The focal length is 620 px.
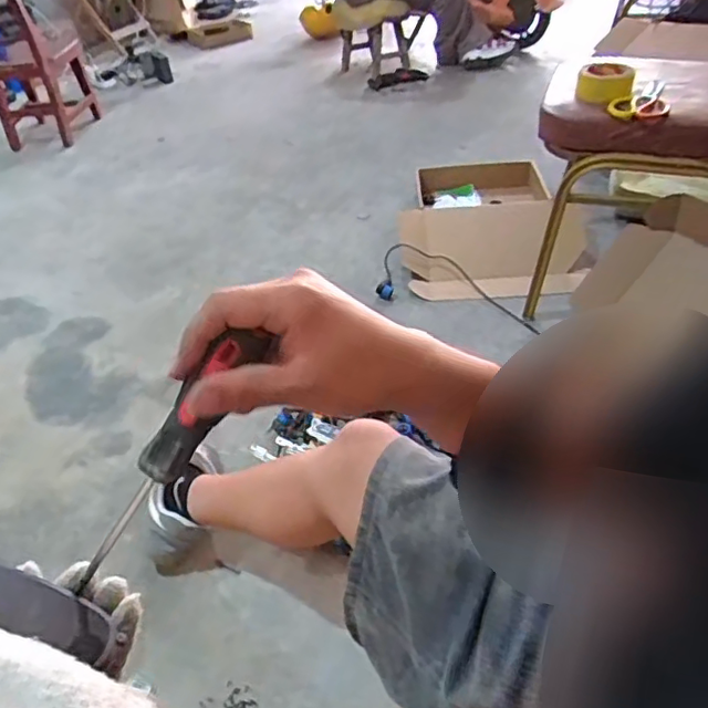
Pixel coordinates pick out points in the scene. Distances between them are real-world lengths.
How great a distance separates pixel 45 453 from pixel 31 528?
18.7 cm

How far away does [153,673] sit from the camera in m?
0.869

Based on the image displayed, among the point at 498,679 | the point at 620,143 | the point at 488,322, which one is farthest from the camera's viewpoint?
the point at 488,322

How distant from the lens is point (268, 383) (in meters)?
0.326

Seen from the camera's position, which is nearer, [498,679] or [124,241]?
[498,679]

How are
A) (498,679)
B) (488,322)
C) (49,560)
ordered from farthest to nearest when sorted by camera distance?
(488,322)
(49,560)
(498,679)

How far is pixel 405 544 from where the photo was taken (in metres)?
0.608

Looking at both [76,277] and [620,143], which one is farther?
[76,277]

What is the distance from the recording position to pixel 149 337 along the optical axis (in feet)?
4.749

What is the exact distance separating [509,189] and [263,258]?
832mm

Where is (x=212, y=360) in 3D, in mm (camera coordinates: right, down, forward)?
(-76, 3, 334)

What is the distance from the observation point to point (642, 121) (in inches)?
45.40

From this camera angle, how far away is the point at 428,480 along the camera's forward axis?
638mm

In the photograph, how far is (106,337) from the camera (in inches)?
57.24

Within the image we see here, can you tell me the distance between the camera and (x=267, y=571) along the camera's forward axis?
0.978 meters

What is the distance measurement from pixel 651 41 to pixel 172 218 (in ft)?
5.549

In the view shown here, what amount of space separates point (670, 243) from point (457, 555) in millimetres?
886

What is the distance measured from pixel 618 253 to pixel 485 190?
0.802m

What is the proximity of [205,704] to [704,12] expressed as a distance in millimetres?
2563

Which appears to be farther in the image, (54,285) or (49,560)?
(54,285)

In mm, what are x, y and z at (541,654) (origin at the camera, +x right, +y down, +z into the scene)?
(144, 231, 478)

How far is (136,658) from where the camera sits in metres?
0.886

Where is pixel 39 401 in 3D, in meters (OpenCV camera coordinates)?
(-0.695, 0.104, 1.370)
